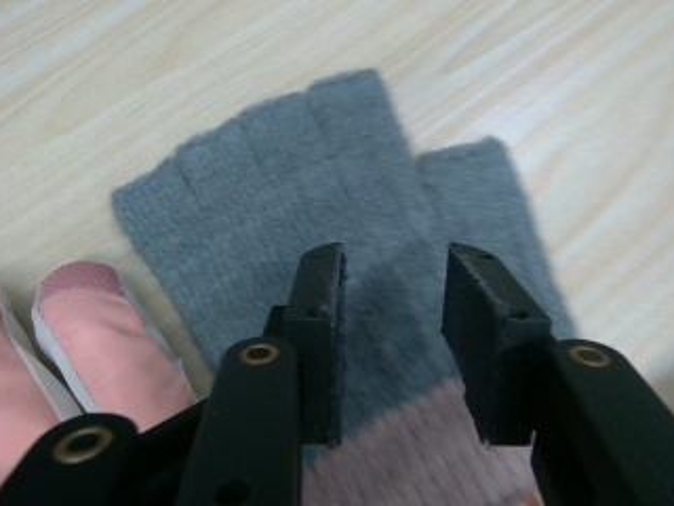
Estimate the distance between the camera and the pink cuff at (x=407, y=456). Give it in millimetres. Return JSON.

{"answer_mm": 122}

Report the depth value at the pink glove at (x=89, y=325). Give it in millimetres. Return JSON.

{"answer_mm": 114}

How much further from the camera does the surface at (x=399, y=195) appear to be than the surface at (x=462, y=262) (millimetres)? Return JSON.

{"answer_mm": 53}

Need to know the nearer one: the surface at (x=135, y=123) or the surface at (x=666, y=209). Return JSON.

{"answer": "surface at (x=666, y=209)"}

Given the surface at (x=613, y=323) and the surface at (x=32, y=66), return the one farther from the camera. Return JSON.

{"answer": "surface at (x=32, y=66)"}

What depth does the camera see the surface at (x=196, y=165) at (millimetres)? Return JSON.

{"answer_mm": 153}

